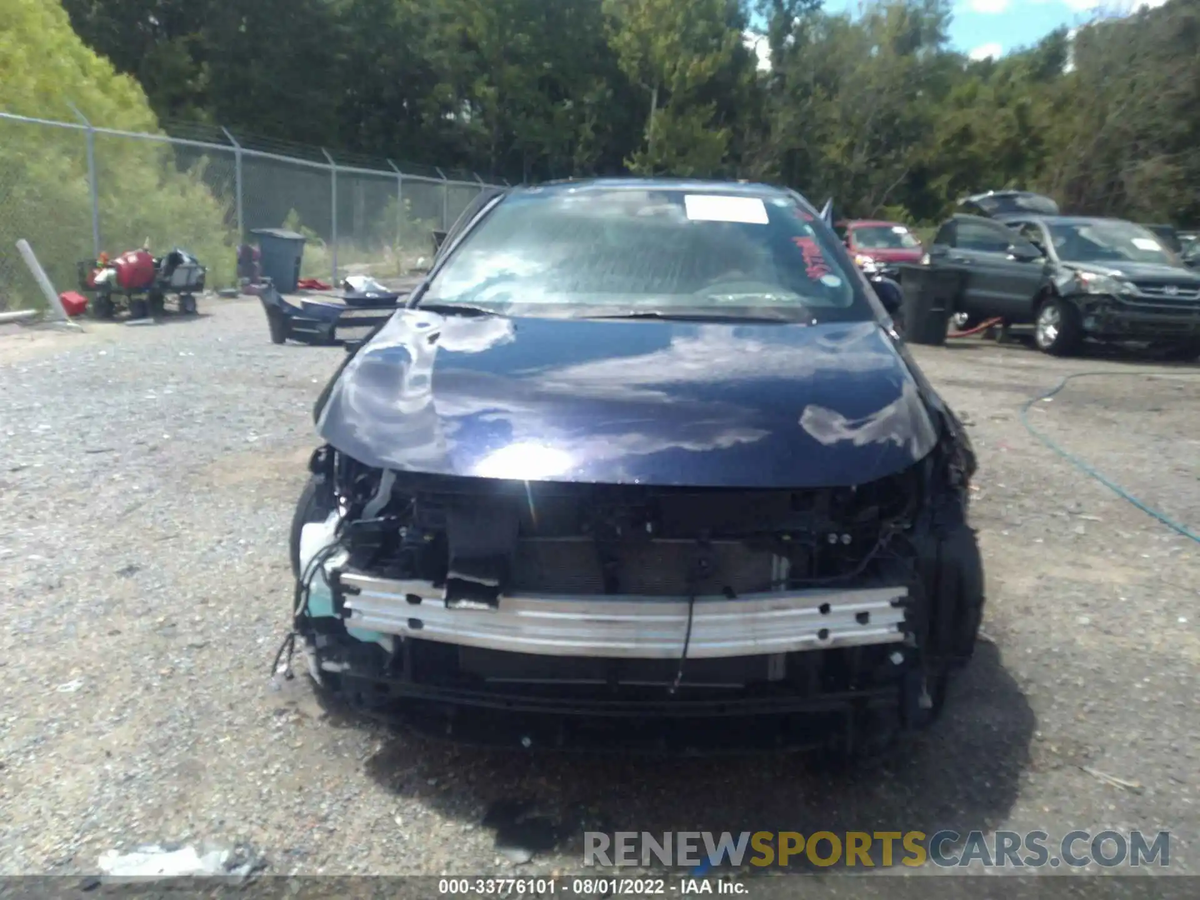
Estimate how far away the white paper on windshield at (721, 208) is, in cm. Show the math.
Opposite edges: (685, 206), (766, 211)
Real size: about 34.2 cm
Size in the image = sqrt((766 - 685)^2 + (211 - 206)^2) = 81 px
Focal length: about 1100 px
Distance = focal length * real size / size in the image = 1100 * 34.2 / 81 = 464.4 cm
